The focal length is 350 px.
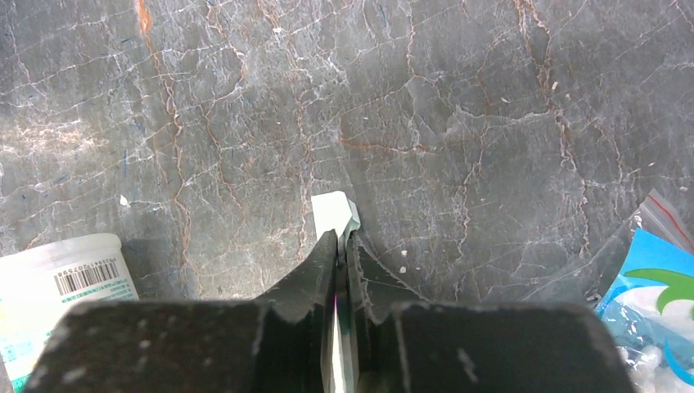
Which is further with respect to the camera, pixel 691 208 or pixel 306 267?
pixel 691 208

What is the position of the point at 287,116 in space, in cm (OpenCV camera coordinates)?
(-2.6, -3.6, 15.9)

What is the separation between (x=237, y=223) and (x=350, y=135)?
0.210 ft

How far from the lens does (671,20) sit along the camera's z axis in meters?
0.148

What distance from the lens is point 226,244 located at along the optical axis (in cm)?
15.9

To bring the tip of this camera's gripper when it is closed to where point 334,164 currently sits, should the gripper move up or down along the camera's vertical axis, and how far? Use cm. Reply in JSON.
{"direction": "up", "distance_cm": 3.2}

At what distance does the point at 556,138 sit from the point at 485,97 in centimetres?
3.5

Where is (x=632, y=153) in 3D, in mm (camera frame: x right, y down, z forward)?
(120, -19, 147)

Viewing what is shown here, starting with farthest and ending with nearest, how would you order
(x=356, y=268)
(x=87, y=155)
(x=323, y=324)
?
(x=87, y=155) > (x=356, y=268) > (x=323, y=324)

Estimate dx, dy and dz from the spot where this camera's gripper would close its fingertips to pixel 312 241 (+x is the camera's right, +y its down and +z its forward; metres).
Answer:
(-0.013, 0.002, 0.007)

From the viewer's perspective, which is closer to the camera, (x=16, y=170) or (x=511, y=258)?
(x=511, y=258)

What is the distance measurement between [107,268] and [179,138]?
2.48 inches

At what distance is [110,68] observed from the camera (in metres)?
0.167

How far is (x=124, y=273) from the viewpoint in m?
0.144

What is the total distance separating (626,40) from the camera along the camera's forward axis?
0.488 ft

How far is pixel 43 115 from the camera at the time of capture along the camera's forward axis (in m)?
0.169

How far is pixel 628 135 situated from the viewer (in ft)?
0.483

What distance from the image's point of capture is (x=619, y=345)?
12.1 centimetres

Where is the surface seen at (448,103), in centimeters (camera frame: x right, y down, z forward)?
(4.5, -4.1, 15.4)

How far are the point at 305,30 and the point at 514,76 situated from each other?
94 millimetres

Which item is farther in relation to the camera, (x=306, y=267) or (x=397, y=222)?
(x=397, y=222)

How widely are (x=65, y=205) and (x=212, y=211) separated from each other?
0.073m

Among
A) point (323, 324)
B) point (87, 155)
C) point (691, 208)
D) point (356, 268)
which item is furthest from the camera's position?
point (87, 155)

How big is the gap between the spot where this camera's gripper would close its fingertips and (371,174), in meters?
0.030

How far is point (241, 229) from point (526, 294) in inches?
4.97

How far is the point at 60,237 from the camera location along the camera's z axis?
16.6cm

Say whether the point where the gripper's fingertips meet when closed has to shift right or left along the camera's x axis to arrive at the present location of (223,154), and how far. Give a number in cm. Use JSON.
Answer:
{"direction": "left", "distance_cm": 5.4}
